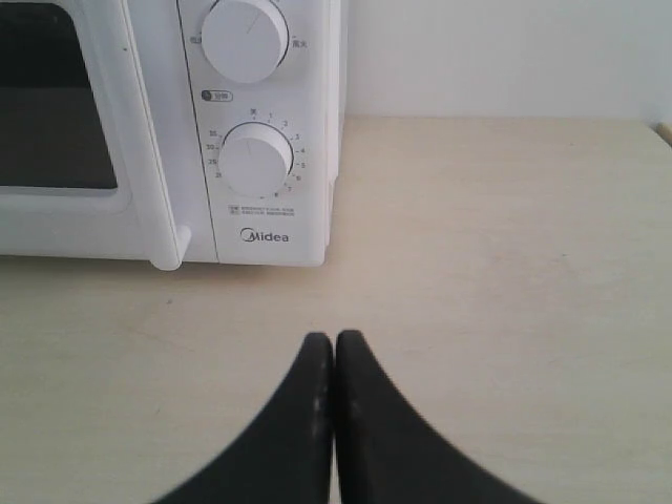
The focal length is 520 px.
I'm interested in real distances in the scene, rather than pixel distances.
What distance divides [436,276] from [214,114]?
0.704 ft

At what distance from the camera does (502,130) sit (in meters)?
0.66

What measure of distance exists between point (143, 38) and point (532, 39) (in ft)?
1.61

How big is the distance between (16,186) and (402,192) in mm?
338

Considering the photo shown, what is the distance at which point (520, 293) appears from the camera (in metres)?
0.41

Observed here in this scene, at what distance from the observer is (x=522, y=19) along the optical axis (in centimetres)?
61.4

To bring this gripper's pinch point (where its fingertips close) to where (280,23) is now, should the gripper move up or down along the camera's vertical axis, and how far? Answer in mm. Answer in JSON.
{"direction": "up", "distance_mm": 144}

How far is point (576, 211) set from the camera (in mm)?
504

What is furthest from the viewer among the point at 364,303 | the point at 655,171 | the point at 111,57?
the point at 655,171

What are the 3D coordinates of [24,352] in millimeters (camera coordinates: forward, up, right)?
(350, -82, -207)

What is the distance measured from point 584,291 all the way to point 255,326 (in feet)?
0.84

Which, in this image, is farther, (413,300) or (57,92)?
(413,300)

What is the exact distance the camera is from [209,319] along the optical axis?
377 mm

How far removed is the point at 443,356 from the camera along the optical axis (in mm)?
351

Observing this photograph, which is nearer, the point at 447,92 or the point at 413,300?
the point at 413,300

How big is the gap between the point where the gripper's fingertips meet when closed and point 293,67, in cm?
22.6

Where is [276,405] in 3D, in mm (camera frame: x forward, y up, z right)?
(84, -29, -9)

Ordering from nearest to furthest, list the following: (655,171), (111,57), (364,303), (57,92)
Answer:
(111,57), (57,92), (364,303), (655,171)

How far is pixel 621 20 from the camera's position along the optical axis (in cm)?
60.8

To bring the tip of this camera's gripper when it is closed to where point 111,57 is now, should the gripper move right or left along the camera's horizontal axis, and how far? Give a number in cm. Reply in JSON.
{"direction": "left", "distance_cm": 11.4}

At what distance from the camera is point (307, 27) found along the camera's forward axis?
29.3 centimetres

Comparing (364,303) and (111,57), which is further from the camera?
(364,303)

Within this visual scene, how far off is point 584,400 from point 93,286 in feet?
1.17

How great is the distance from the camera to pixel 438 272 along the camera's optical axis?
425mm

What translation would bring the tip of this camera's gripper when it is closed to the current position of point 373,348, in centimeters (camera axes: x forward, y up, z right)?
(23.6, -5.0, 2.7)

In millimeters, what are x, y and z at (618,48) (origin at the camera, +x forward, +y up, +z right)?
(629, 217, 343)

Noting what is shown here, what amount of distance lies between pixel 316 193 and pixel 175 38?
0.13 m
